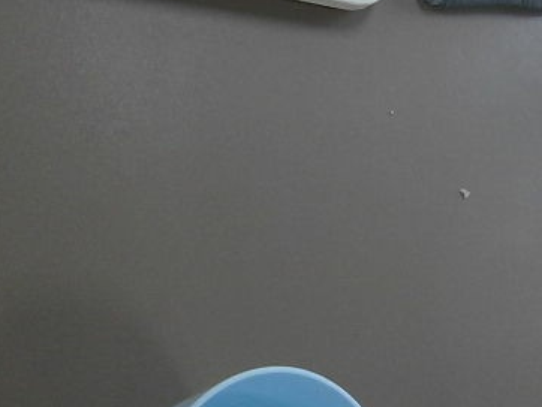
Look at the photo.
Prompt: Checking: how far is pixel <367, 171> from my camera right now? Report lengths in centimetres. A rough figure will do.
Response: 34

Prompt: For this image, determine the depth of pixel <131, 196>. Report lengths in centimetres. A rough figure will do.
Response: 28

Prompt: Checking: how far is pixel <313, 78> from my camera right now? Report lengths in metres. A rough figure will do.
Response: 0.34

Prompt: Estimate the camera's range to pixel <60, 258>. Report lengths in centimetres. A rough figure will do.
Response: 26

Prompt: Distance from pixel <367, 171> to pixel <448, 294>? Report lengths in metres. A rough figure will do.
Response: 0.07

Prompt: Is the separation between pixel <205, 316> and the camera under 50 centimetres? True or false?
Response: True

